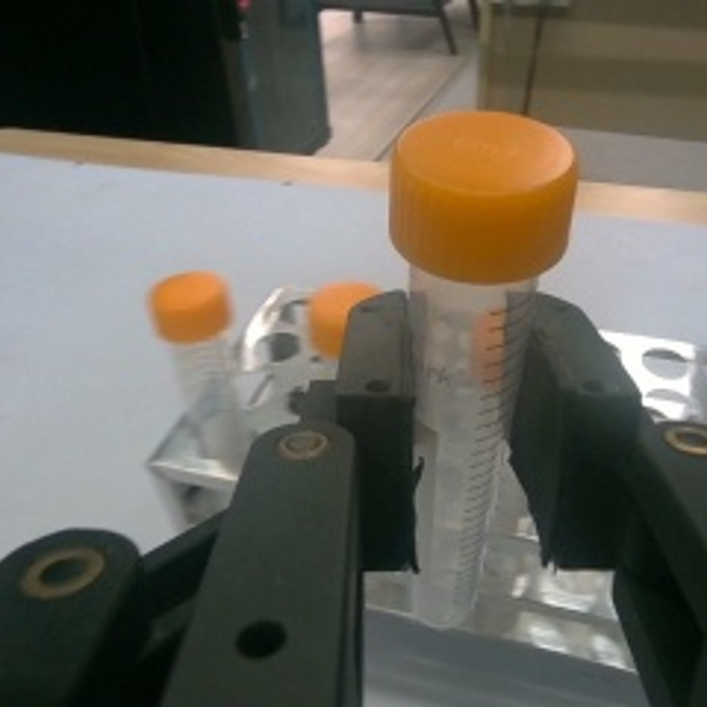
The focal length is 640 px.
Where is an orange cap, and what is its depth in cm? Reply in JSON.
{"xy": [192, 310], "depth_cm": 16.8}
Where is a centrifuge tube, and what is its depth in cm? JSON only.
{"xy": [481, 181], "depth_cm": 5.8}
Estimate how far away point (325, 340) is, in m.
0.159
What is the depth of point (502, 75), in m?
1.523
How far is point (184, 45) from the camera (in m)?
1.448
